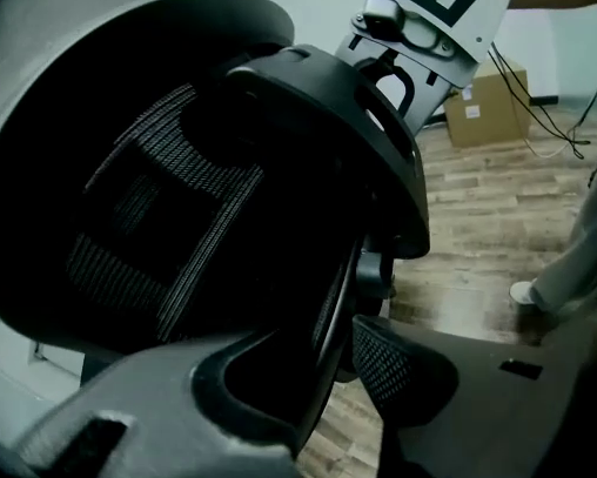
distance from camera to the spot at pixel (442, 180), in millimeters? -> 1060 millimeters
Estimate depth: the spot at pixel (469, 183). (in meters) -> 0.884 meters
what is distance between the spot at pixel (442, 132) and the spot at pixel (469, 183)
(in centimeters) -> 84.2 centimeters
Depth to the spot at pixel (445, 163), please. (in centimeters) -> 109.5 centimeters
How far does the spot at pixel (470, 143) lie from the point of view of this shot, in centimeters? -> 96.0 centimeters
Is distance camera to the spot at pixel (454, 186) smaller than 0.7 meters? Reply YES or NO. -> NO
